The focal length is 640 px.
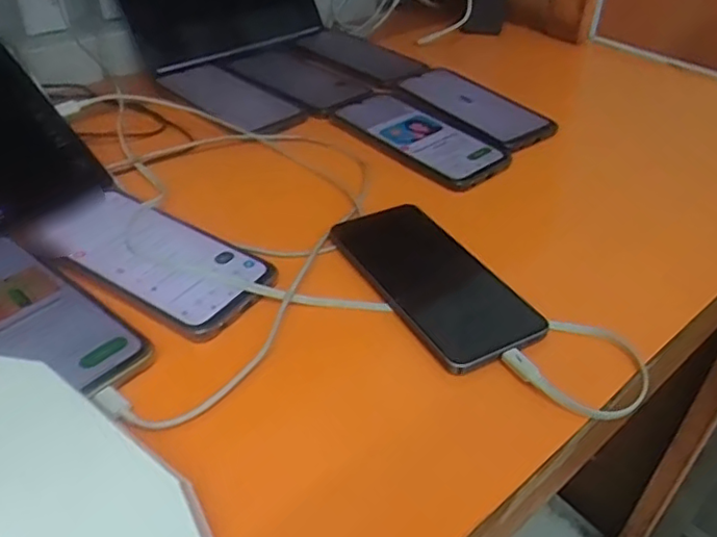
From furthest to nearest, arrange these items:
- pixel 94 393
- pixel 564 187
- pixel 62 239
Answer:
pixel 564 187, pixel 62 239, pixel 94 393

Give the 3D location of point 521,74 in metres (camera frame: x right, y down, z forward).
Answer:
(0.237, -0.282, 0.920)

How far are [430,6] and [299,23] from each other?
0.632ft

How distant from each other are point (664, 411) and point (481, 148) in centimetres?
57.7

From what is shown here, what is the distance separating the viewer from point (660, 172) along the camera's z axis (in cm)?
96.2

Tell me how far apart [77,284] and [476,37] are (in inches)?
24.09

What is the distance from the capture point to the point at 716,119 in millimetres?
753

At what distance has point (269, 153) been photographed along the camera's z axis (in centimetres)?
55.6

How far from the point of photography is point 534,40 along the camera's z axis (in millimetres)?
847

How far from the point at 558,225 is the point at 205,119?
866mm

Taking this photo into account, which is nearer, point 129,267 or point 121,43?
point 129,267

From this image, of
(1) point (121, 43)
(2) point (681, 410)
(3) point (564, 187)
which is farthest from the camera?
(3) point (564, 187)

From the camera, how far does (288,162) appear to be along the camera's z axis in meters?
0.553

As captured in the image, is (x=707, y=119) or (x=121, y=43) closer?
(x=121, y=43)

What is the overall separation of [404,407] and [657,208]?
31.99 inches

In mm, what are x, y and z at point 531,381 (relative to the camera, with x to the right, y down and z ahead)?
(100, 65, 369)

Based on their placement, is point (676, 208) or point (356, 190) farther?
point (676, 208)

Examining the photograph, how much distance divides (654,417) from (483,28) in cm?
60.8

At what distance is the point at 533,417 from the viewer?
366 millimetres

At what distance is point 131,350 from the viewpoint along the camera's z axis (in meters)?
0.374

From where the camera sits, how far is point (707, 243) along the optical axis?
1.061 metres

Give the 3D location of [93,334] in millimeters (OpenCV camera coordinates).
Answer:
(-157, 39, 377)

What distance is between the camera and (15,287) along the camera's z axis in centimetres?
40.5
